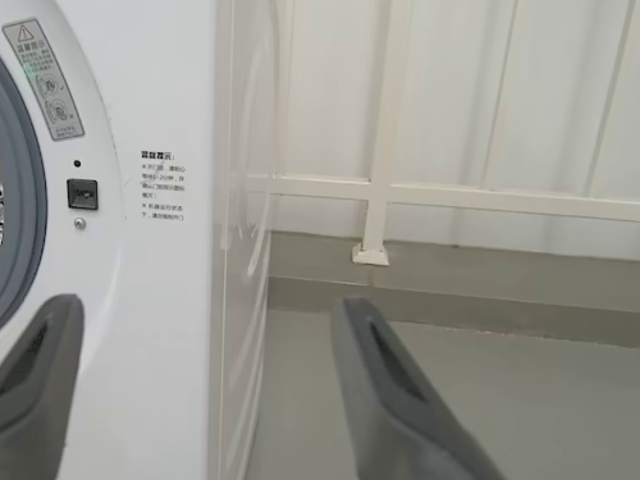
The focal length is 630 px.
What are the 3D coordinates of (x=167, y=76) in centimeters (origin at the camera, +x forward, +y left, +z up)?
(37.0, 9.2, 9.9)

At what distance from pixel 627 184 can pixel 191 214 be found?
47.49 inches

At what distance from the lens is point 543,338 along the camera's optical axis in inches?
50.78

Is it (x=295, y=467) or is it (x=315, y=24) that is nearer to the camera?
(x=295, y=467)

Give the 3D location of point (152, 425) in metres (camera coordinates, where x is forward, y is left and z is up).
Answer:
(0.458, 0.126, -0.141)

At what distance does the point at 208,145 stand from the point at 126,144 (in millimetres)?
53

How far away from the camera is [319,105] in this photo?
1.369m

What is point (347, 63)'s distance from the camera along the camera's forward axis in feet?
4.409

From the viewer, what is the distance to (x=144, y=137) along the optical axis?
383 mm

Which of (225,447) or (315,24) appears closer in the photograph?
(225,447)

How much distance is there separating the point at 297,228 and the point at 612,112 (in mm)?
657

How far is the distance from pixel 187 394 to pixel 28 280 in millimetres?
148

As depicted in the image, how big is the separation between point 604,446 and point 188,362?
76.6 cm

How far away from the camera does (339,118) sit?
4.503ft

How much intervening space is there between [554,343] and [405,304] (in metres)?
0.277

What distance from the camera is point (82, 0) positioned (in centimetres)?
35.6

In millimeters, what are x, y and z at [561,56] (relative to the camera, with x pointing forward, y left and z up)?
(1325, -448, 349)

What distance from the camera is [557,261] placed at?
4.846 feet

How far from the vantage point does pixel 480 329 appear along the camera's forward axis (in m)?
1.297

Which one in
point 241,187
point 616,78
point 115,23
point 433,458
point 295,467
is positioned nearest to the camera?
point 433,458

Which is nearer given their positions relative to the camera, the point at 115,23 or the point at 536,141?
the point at 115,23

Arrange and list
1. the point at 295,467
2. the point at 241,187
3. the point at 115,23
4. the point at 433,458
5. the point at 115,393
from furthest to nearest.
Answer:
1. the point at 295,467
2. the point at 241,187
3. the point at 115,393
4. the point at 115,23
5. the point at 433,458

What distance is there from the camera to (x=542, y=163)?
139.1 centimetres
